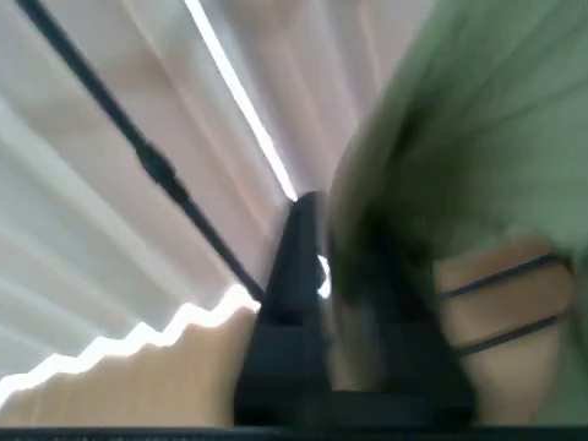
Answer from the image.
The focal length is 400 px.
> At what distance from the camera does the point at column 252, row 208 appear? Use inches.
40.2
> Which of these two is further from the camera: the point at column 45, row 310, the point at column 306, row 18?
point at column 45, row 310
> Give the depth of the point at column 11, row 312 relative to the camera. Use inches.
44.0
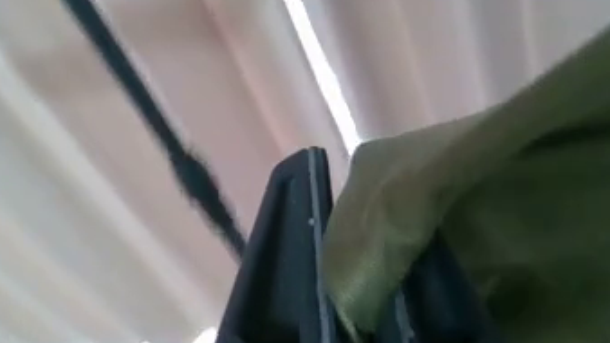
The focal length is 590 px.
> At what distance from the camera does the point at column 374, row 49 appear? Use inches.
31.1
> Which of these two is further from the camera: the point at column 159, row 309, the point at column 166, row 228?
point at column 159, row 309
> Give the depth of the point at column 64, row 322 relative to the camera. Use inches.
49.2
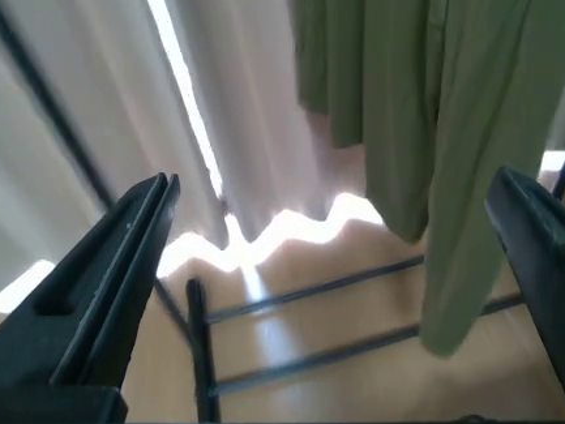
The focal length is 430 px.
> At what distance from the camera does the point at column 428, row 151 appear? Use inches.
19.8
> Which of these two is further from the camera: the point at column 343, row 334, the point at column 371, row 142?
point at column 343, row 334
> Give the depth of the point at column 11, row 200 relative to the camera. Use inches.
35.0
